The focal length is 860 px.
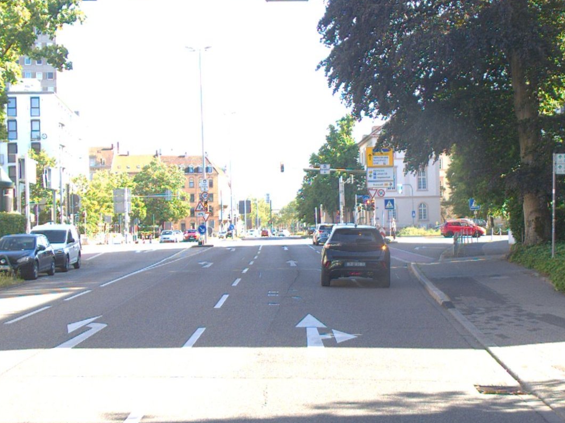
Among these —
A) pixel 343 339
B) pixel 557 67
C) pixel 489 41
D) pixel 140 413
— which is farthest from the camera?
pixel 557 67

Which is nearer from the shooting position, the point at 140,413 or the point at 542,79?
the point at 140,413

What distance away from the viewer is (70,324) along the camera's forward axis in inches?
550

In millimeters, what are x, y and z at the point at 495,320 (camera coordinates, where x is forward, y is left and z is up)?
(13757, -3436, -1675)

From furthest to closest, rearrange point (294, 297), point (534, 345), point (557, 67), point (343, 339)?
point (557, 67) > point (294, 297) > point (343, 339) > point (534, 345)

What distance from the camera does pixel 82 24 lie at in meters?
24.2

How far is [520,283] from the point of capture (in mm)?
19624

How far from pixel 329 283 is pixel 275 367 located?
1179cm

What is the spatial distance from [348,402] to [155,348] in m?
4.00

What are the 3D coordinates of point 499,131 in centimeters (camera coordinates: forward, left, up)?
(3004, -763, 269)

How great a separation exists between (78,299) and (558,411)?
1361 cm

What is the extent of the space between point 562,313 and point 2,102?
20374 millimetres

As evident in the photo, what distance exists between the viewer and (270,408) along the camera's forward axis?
7.43m

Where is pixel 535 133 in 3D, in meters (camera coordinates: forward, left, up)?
(29.54, -8.74, 2.58)

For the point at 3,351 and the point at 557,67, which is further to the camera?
the point at 557,67

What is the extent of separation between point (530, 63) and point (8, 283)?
1703cm

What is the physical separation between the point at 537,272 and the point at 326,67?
13378 mm

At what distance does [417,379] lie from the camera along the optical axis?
28.9 ft

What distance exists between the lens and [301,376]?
894cm

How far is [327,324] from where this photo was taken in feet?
44.5

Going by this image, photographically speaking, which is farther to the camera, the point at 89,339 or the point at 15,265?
the point at 15,265

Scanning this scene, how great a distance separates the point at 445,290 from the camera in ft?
61.1

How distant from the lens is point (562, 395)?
311 inches
